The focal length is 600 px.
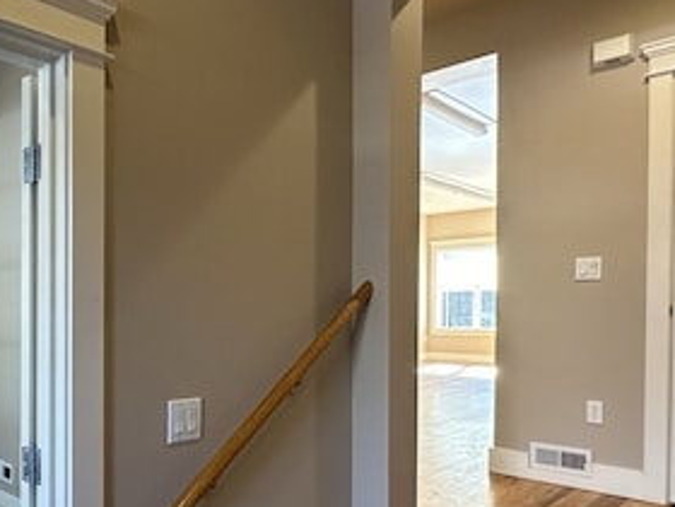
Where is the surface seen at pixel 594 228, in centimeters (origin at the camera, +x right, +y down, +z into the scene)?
(131, -10, 371)

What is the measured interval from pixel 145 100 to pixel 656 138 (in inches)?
114

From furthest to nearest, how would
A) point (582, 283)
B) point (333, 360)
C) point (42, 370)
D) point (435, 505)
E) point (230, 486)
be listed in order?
point (582, 283) → point (435, 505) → point (333, 360) → point (230, 486) → point (42, 370)

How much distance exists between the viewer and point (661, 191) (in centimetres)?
353

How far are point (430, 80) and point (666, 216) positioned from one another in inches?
72.0

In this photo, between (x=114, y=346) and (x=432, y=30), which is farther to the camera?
(x=432, y=30)

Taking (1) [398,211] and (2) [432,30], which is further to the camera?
(2) [432,30]

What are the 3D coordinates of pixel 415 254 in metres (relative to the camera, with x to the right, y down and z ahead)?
(0.25, 0.02, 2.29)

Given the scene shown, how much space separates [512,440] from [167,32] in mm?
3131

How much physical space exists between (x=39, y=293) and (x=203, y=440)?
0.61 meters

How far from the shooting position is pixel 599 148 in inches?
147

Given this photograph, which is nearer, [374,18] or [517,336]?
[374,18]

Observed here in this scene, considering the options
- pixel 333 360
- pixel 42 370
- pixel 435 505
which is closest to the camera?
pixel 42 370

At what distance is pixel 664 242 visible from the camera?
351 centimetres

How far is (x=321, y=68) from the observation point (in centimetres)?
214

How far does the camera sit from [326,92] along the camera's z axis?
216cm

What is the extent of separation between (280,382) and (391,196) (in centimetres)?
79

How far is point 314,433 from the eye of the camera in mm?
1996

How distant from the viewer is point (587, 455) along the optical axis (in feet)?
11.8

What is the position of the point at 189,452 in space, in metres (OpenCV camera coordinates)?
(-0.41, 0.55, 1.54)

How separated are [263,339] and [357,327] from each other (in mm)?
467

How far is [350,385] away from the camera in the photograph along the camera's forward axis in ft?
7.15

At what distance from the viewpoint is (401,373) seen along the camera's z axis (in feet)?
7.21
